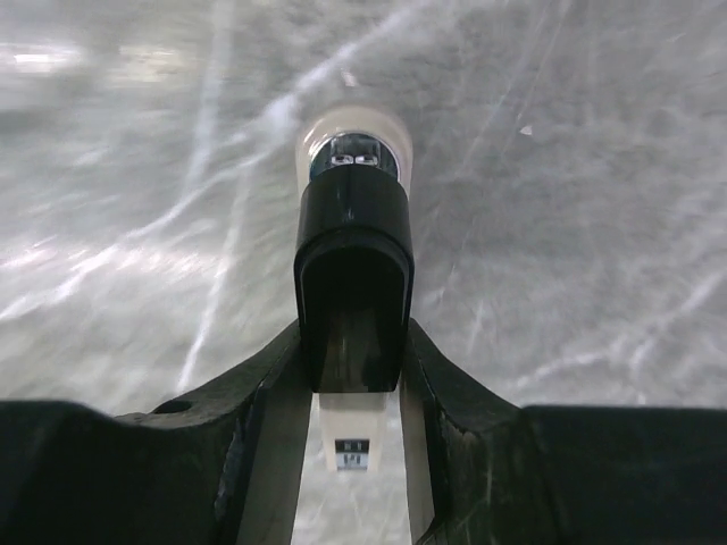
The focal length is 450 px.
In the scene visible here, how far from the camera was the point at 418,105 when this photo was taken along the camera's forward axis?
0.179 m

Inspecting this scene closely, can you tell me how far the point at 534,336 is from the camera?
0.741ft

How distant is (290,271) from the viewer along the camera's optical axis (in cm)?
20.0

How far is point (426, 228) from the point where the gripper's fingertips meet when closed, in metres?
0.068

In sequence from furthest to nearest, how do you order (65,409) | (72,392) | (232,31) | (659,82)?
(72,392), (659,82), (232,31), (65,409)

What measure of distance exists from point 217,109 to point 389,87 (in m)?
0.067

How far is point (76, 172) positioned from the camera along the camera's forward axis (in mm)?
175

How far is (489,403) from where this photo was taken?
0.080 metres

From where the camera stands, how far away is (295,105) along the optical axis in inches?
6.86

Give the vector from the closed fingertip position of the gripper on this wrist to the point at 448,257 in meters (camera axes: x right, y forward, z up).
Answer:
(0.040, 0.056, 0.024)

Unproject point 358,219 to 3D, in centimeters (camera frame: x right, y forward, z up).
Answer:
(-0.3, 9.7, 1.1)

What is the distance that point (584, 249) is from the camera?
21.0cm

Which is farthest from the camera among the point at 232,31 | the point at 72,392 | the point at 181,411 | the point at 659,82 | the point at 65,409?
the point at 72,392

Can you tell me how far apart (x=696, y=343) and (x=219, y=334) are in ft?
0.815

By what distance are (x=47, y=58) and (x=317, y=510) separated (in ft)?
0.822

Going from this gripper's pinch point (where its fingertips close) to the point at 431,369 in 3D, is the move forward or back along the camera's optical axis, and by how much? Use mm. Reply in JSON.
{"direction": "back", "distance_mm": 52}

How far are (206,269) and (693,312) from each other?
244mm

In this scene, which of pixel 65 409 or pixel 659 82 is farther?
pixel 659 82

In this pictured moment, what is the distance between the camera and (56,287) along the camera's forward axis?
0.629 ft

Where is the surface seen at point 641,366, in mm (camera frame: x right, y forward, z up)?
(146, 241, -52)

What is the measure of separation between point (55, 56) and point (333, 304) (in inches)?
5.72

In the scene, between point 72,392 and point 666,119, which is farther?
point 72,392

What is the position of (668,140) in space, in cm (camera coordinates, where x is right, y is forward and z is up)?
(13.1, 19.5, 5.7)

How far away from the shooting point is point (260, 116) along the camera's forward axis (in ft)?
0.572

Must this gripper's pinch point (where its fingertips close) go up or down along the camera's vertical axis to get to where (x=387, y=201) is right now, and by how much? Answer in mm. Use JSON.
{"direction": "up", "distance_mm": 35}

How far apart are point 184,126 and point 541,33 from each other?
144 mm

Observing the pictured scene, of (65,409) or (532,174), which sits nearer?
(65,409)
